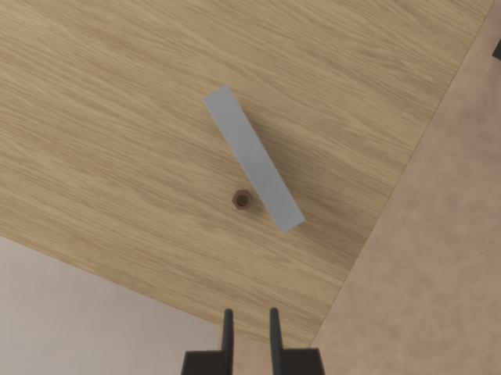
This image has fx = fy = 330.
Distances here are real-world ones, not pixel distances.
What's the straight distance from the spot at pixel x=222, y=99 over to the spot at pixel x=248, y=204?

Approximately 12 centimeters.

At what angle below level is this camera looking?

Approximately 81°.

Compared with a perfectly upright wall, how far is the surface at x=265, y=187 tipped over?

Approximately 90°.

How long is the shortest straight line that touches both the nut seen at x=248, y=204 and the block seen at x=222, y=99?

Approximately 1 centimeter.

